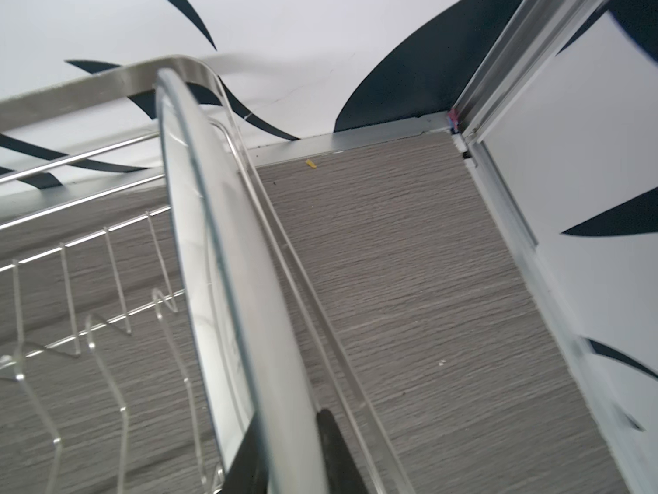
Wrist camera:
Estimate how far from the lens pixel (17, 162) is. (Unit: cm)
Around 21.1 cm.
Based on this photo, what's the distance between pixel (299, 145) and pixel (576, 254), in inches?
Around 10.8 in.
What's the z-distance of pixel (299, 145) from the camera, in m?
Its depth is about 0.298 m.
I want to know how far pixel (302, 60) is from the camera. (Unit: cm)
23.3 cm, roughly.
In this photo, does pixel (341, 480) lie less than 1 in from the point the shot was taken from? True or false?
False
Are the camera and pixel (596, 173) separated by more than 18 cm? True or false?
True
